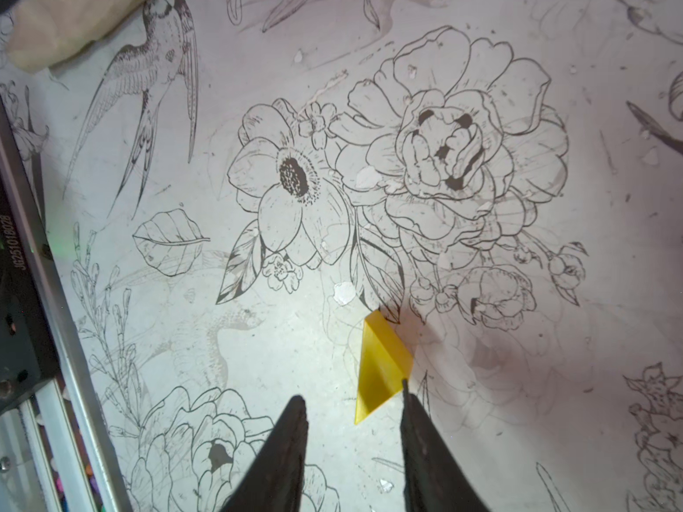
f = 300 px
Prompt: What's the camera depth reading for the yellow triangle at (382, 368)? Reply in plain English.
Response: Maybe 11.8 centimetres.

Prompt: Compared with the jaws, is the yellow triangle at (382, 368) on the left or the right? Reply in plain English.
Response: Going by the photo, right.

